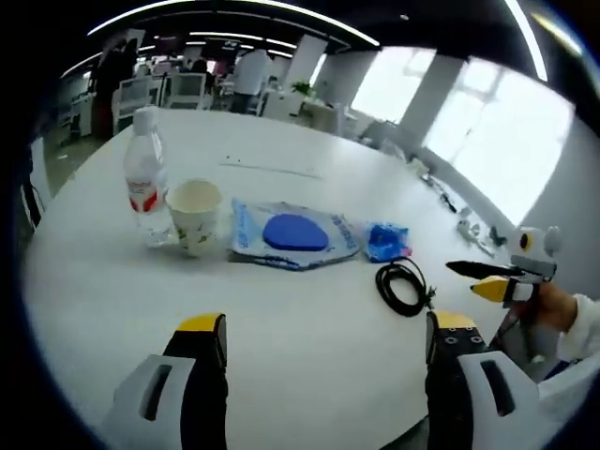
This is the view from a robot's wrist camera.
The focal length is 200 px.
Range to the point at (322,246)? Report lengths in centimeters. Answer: 32.1 centimeters
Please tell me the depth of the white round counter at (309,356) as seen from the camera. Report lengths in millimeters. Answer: 191 millimeters
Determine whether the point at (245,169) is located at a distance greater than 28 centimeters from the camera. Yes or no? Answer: Yes
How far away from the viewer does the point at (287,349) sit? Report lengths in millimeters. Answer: 189 millimeters
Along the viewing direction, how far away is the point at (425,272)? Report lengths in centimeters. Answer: 39.1 centimeters
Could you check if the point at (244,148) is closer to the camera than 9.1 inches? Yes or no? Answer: No
